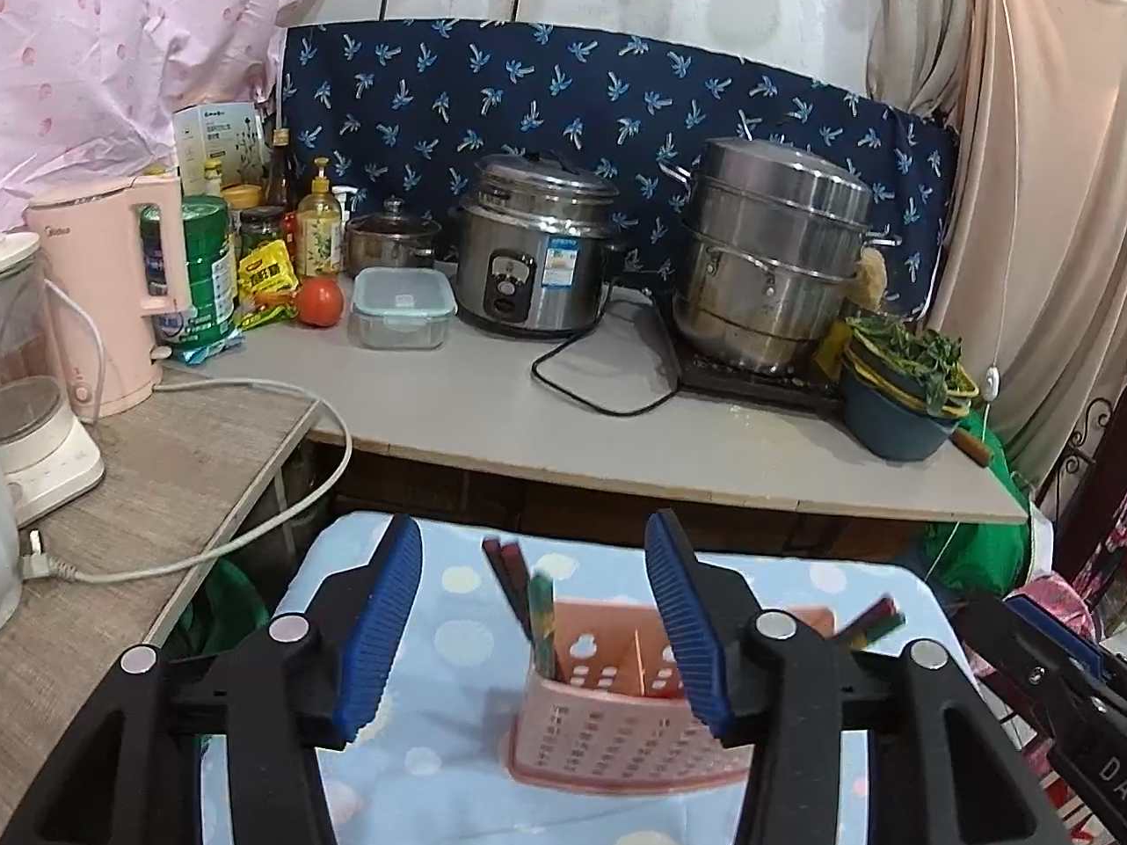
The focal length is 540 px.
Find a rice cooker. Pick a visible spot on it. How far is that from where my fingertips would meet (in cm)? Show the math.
Where the fingertips would meet: pixel (530, 521), depth ≈ 13.1 cm
Rice cooker: pixel (534, 244), depth ≈ 76.5 cm
Forward = object depth - fingertip depth = 76.5 - 13.1 = 63.4 cm
Right of the fingertips ≈ 0.4 cm
Down from the fingertips ≈ -23.0 cm
Total distance = √(forward² + right² + down²) = √(63.4² + 0.4² + (-23.0)²) = 67.4 cm
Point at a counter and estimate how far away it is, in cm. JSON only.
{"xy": [548, 416], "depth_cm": 66.3}
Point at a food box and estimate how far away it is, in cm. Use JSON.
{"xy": [403, 306], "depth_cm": 73.0}
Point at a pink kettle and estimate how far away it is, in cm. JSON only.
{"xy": [107, 295], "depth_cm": 42.5}
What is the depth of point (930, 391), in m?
0.580
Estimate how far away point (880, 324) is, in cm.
69.3
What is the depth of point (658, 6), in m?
0.906
